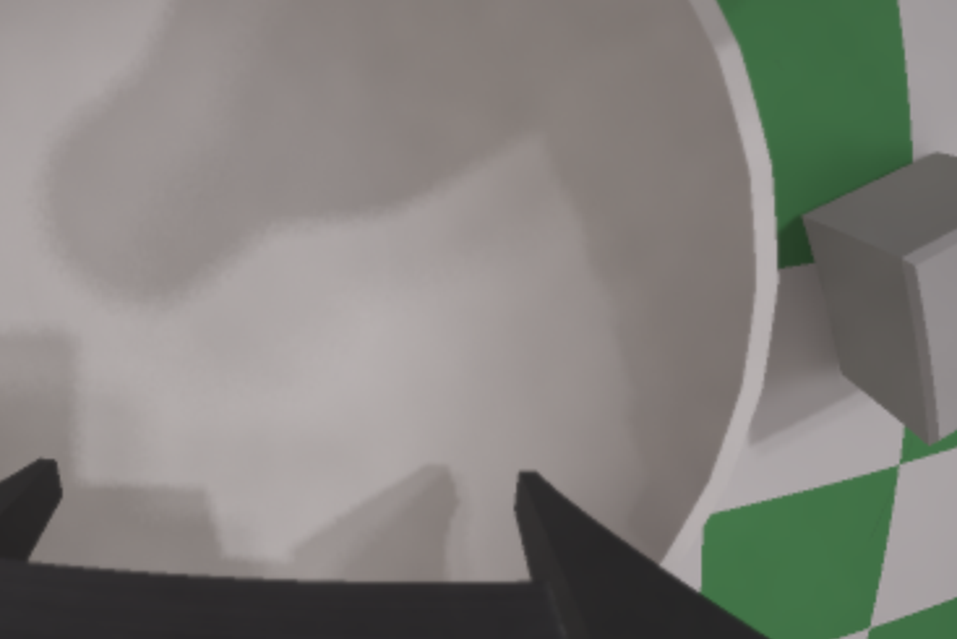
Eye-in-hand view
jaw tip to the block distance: 4 in.
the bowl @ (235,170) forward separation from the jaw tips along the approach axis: 1 in.
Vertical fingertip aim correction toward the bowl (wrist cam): Up.
